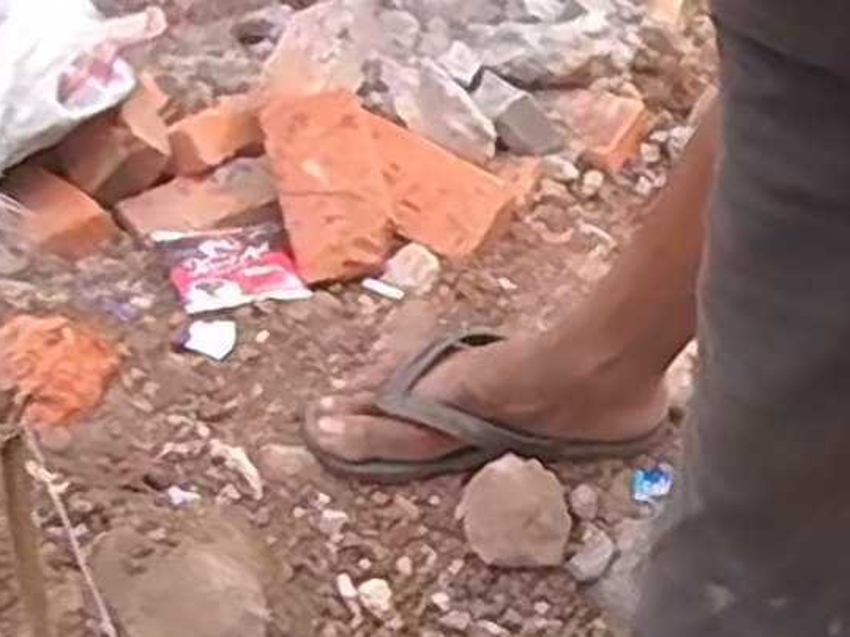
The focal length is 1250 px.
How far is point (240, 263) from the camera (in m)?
0.946
